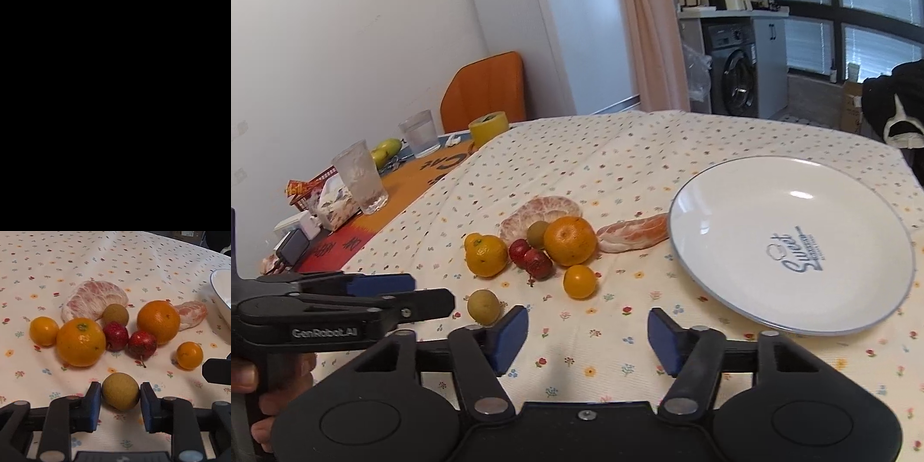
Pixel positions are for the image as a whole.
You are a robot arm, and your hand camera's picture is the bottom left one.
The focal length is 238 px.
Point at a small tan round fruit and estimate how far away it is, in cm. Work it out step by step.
Location: (121, 395)
Endpoints: (120, 372), (120, 410)
Span in pixels = 410 - 372 = 38 px
True span ~ 2.5 cm
Distance = focal length * true span / span in pixels = 238 * 2.5 / 38 = 15.7 cm
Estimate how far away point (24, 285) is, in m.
0.253
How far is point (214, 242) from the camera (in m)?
1.134
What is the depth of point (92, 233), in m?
0.429
